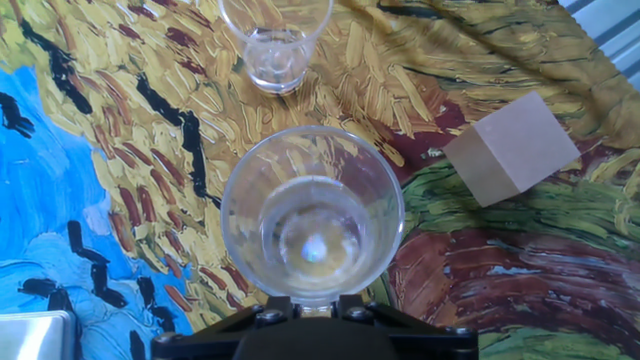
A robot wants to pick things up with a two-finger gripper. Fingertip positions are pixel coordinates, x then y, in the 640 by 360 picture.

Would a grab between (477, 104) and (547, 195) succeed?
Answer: Yes

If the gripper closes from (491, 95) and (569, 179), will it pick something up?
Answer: Yes

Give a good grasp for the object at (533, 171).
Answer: [[482, 109], [523, 202]]

